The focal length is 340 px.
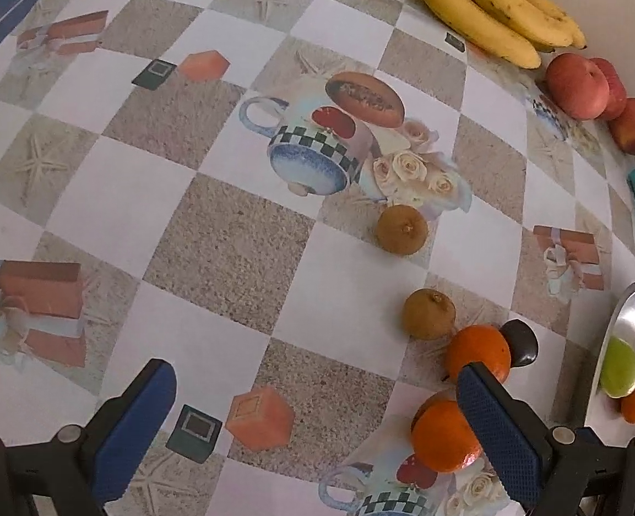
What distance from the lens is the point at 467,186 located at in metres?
0.199

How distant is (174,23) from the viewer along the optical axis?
0.180 metres

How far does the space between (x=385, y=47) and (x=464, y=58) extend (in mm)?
78

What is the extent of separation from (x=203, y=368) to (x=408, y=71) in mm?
229

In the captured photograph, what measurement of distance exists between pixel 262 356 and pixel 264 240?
0.055m

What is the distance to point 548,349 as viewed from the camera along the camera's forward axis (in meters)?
0.188

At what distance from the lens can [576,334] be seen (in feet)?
0.648

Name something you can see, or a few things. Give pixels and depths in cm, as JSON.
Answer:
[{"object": "orange", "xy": [443, 437], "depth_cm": 13.1}]

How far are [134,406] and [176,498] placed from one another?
0.295ft

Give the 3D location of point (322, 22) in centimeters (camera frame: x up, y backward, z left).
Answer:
(17.3, -20.6, -0.4)

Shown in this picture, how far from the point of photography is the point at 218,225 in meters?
0.158

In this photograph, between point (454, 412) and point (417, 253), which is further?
point (417, 253)

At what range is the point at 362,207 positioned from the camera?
17.8 centimetres

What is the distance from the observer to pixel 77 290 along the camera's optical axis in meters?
0.134

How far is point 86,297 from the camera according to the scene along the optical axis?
0.134 m

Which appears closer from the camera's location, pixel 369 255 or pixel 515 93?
pixel 369 255

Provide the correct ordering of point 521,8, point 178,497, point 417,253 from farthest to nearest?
point 521,8
point 417,253
point 178,497

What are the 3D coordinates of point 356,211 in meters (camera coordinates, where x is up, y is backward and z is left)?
(0.024, -0.177, -0.021)
